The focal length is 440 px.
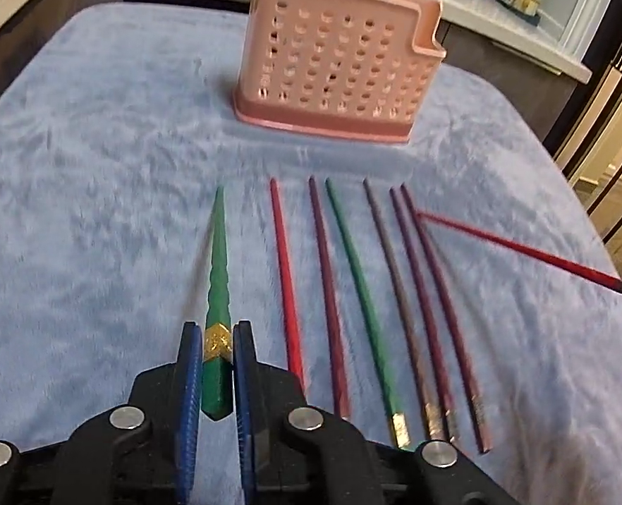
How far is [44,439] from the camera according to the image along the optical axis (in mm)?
174

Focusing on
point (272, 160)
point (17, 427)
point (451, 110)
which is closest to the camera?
point (17, 427)

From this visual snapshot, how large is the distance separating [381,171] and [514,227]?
15.1 centimetres

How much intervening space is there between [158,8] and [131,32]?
0.101 metres

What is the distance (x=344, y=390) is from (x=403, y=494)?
0.593ft

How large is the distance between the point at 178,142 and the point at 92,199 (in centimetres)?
9.5

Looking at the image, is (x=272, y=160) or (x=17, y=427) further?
(x=272, y=160)

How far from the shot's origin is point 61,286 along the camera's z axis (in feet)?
0.751

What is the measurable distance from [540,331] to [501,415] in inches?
3.72

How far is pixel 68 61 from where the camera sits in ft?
1.238

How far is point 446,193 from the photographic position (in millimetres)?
404

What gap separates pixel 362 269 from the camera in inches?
12.28

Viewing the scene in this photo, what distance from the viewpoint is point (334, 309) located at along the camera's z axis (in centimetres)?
27.9

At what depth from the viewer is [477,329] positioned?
1.014 ft

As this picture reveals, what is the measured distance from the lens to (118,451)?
0.064m

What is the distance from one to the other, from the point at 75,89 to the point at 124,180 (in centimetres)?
14.4

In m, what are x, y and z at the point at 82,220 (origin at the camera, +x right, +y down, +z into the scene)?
(-0.152, -0.021, 0.263)

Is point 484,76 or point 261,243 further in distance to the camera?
point 484,76

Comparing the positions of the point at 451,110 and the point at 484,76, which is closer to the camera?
the point at 451,110

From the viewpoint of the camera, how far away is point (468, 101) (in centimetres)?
58.2

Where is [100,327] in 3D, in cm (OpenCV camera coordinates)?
(-11.7, 4.4, 22.2)

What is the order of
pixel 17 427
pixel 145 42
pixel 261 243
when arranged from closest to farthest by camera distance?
pixel 17 427, pixel 261 243, pixel 145 42

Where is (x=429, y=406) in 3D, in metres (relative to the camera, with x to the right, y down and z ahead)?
(0.078, 0.096, 0.255)
